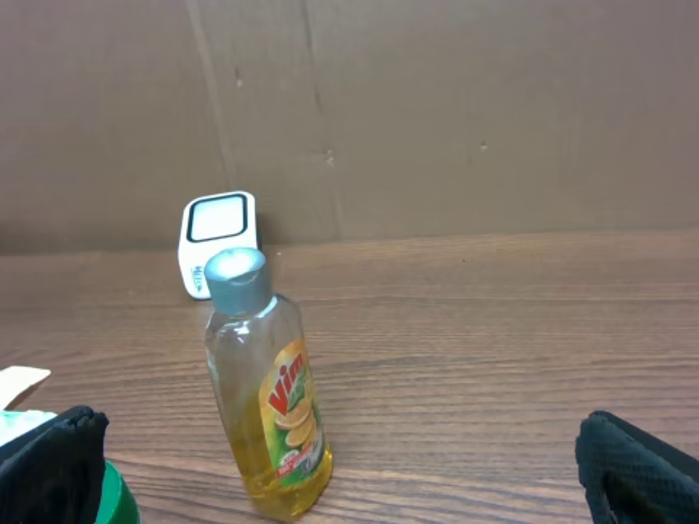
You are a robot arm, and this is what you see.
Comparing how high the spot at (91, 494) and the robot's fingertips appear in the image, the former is lower.
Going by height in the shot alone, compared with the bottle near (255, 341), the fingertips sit lower.
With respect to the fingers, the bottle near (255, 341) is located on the left.
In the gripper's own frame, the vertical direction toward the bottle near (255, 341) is down.
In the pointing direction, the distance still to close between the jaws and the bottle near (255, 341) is 0.13 meters.
